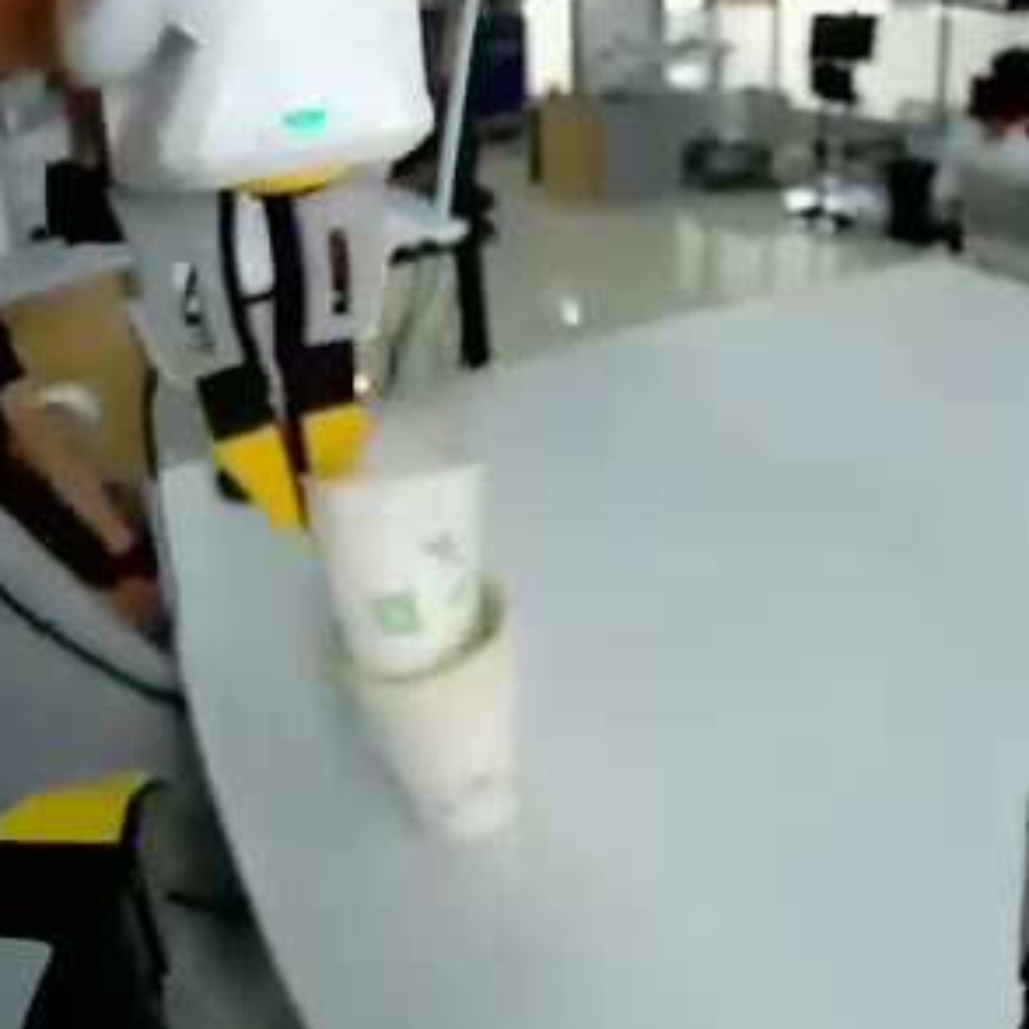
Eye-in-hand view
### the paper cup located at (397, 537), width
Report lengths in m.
0.05 m

